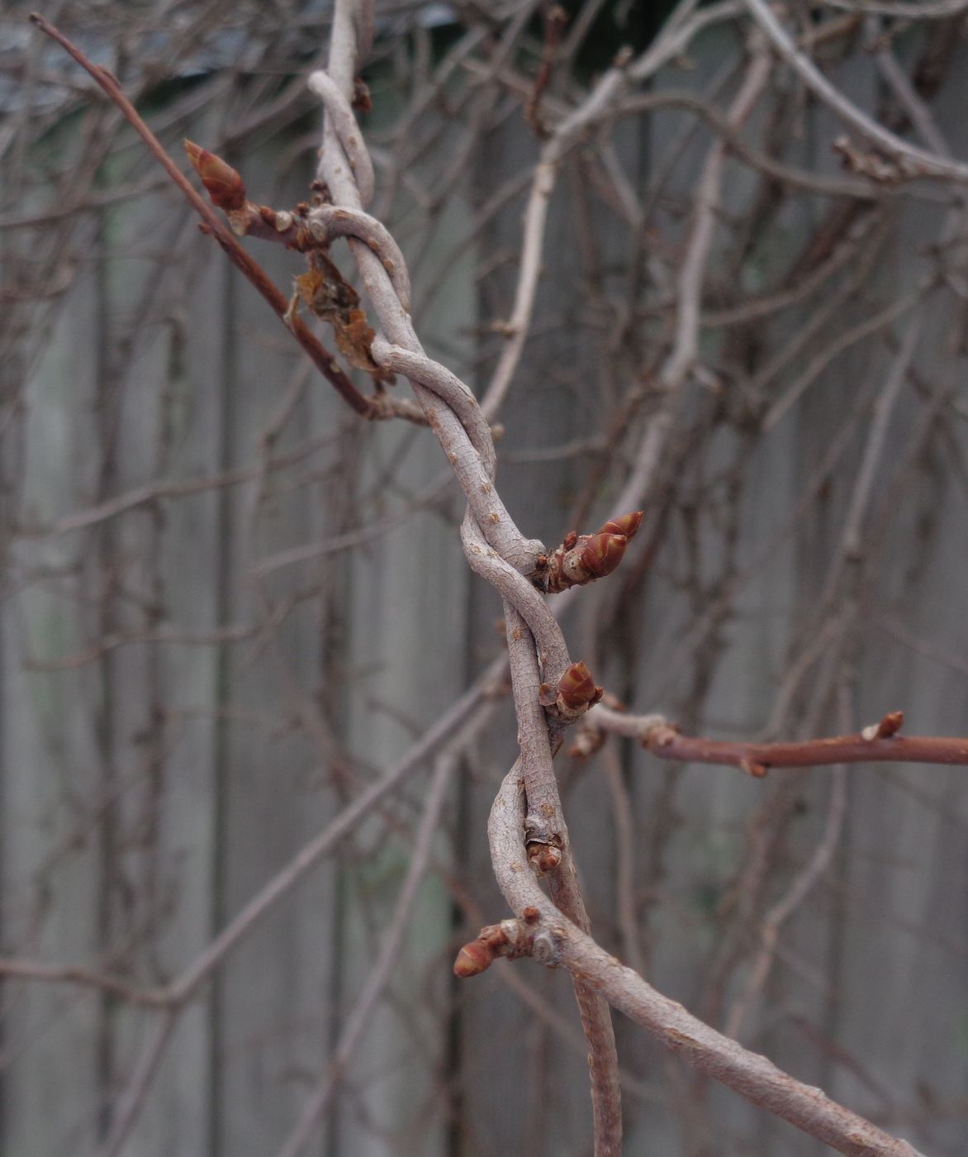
- how long is the reddish twig at pixel [217, 227] actually, not in the image
A) 5.2 cm B) 24.6 cm C) 53.6 cm D) 11.3 cm
- A
- Estimate the distance from the camera to the reddish brown bud at pixel [217, 178].
A) 8.1 cm B) 13.3 cm
- B
